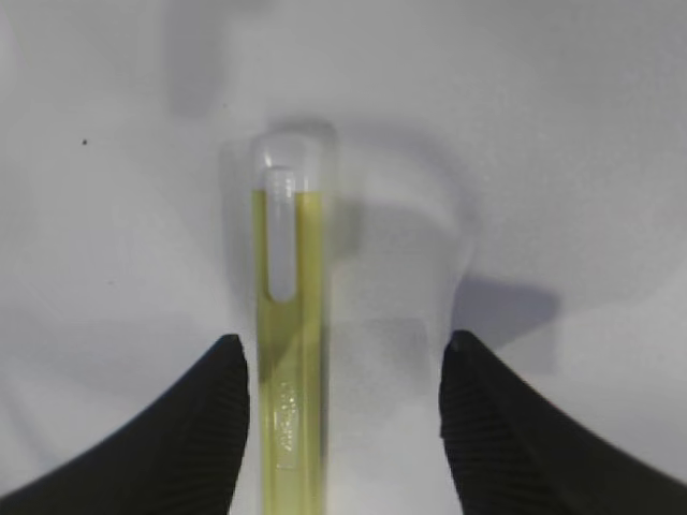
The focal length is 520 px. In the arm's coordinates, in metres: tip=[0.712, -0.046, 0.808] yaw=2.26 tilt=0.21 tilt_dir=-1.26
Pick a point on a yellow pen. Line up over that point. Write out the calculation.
Yellow pen: at (288, 354)
Where the gripper would land: (347, 325)
Error right in the picture ≈ -0.014 m
Error up in the picture ≈ -0.008 m
Picture right, in the arm's axes = (cos(yaw), sin(yaw)) = (cos(2.26), sin(2.26)) = (-0.636, 0.772)
Picture up, in the arm's axes = (-sin(yaw), cos(yaw)) = (-0.772, -0.636)
Move = error right × picture right + error up × picture up = -0.014 × (-0.636, 0.772) + (-0.008) × (-0.772, -0.636) = (0.015, -0.006) m
Target = tip + move = (0.712, -0.046) + (0.015, -0.006) = (0.727, -0.052) m
Distance to move = √(0.015² + (-0.006)²) = 0.016 m
Lined up to begin with (within 0.02 m)? 0.016 < 0.02, so yes
